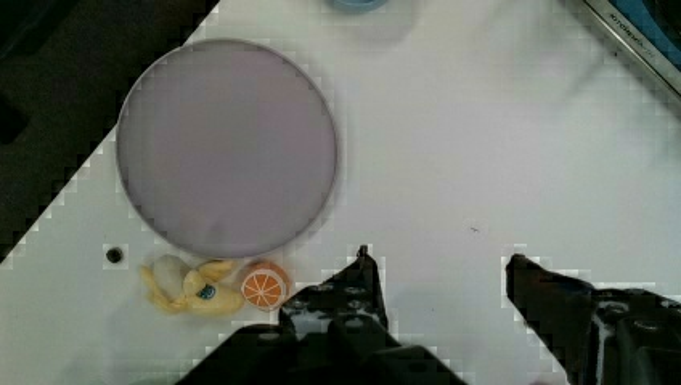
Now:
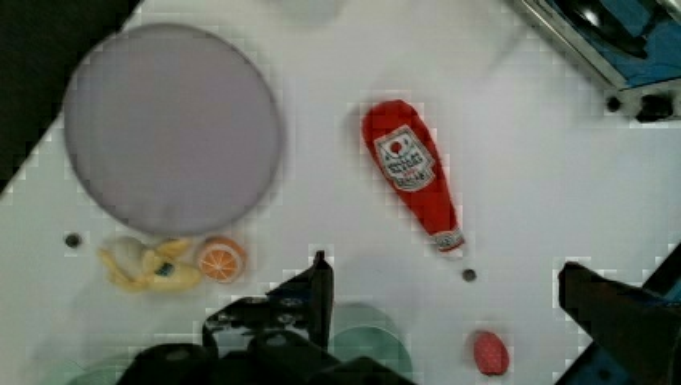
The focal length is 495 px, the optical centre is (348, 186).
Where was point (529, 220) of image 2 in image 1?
[408, 151]
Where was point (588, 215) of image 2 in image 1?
[465, 150]
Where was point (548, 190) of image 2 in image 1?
[429, 121]
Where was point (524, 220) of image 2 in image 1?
[403, 151]
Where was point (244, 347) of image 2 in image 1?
on the gripper
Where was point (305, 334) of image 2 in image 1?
on the gripper
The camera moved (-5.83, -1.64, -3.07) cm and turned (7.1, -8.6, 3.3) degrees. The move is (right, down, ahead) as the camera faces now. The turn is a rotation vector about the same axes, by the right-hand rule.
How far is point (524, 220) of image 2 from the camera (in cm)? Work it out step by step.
Same point in image 1: (403, 151)
Lens distortion: small
Without the rotation = (403, 151) rotated by (-7.1, 8.6, -3.3) degrees = (480, 207)
Shift in x = 480 − 524 = -44 px
Pixels from centre = 480 − 348 = 132 px
Depth = (focal length × move right − pixels from centre × move ahead) / shift = (495 × (-5.83) − 132 × (-3.07)) / (-44) = (-2885.85 − (-405.24)) / (-44) = -2480.61 / (-44) = 56.4 cm
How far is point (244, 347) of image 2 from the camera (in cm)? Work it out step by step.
Same point in image 1: it moves with the camera, so can't triangulate
Estimated depth ≈ 10.7 cm
